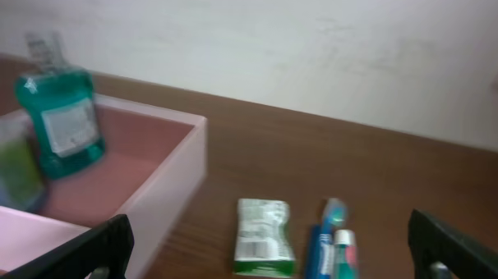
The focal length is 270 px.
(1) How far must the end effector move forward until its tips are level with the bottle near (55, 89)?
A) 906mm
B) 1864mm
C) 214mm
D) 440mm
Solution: C
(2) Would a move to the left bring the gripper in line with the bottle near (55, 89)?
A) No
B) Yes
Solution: B
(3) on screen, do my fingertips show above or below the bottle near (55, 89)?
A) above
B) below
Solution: B
